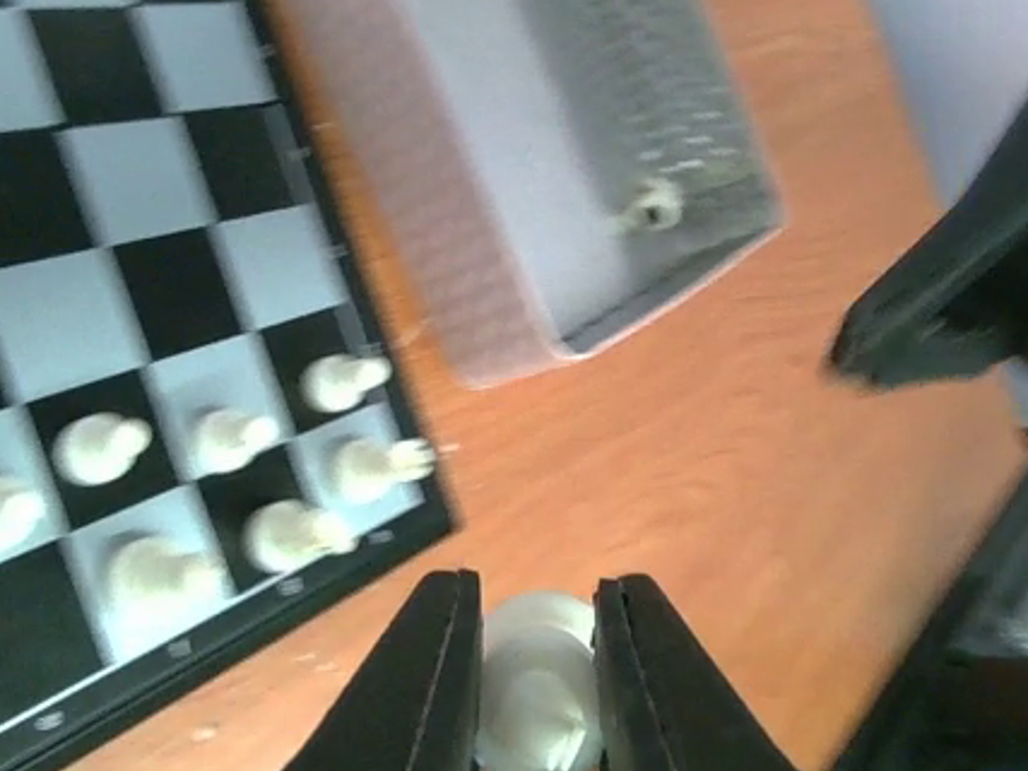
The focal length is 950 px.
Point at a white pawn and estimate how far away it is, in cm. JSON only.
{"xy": [104, 444], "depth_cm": 21.8}
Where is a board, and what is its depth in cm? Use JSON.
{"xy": [49, 203], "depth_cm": 23.0}
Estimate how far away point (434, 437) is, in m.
0.316
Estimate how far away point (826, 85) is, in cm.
60.4
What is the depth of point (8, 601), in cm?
20.2
